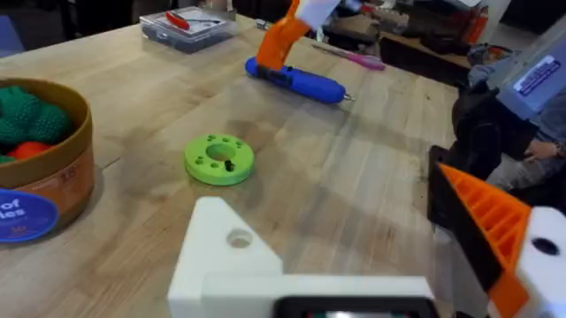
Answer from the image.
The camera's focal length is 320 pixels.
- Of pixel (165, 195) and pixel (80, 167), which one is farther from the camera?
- pixel (165, 195)
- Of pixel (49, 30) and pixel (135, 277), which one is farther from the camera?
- pixel (49, 30)
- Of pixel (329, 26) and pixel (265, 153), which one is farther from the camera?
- pixel (329, 26)
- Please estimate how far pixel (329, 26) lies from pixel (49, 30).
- 235.8cm
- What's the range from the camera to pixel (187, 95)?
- 55.4cm
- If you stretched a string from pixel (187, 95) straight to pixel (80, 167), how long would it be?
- 29.0cm
